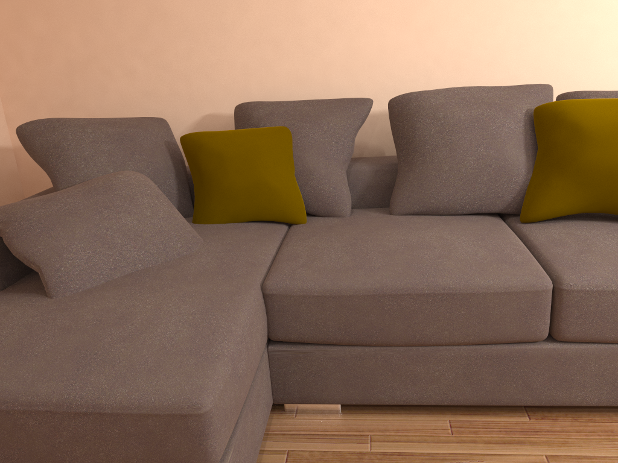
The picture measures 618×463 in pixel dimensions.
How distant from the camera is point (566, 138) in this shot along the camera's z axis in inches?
87.6

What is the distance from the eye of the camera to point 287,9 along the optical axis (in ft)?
9.66

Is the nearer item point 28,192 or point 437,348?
point 437,348

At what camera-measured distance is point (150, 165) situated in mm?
2585

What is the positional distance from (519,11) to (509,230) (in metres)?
1.32

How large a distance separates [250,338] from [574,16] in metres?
2.43

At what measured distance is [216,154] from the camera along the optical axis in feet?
8.36

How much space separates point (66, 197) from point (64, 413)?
98cm

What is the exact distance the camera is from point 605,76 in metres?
2.88

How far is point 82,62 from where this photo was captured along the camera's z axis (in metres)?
3.16

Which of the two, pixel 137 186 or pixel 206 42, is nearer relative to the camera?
pixel 137 186

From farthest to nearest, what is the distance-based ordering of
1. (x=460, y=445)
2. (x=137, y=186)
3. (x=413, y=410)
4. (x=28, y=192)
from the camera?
(x=28, y=192) > (x=137, y=186) > (x=413, y=410) > (x=460, y=445)

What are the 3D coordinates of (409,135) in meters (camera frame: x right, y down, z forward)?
(0.48, -0.45, 2.54)

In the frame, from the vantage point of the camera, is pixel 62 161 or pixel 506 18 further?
pixel 506 18

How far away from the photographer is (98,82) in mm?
3188

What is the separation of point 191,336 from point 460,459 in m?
0.98

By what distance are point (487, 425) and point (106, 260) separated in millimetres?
1493

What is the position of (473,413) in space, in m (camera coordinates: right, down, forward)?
(0.61, 0.68, 1.99)

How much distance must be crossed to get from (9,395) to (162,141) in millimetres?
1654

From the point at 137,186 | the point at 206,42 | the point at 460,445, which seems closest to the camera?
the point at 460,445

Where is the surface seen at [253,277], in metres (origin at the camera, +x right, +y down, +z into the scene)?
(-0.20, 0.17, 1.95)

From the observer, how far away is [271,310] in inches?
75.2

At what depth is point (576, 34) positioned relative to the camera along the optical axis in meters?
2.83
